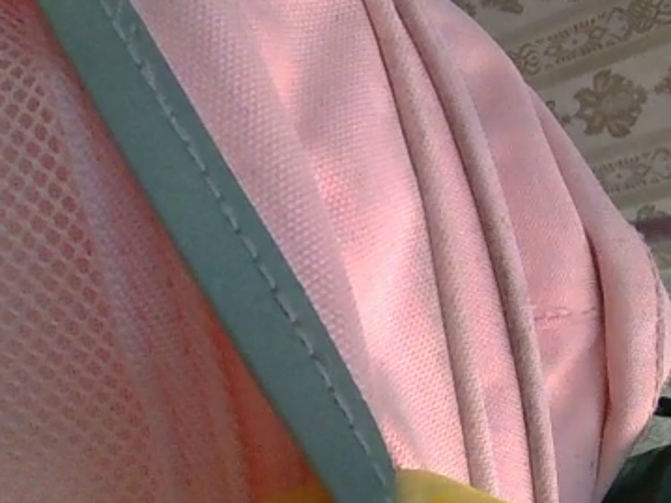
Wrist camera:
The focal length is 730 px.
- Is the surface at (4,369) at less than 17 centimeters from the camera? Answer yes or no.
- yes
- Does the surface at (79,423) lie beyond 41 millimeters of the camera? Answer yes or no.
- yes
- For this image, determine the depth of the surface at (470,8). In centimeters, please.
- about 75.0 centimeters
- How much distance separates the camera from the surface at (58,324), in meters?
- about 0.100 meters
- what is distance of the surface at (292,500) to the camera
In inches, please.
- about 3.2 inches
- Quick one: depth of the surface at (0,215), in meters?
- about 0.100 meters
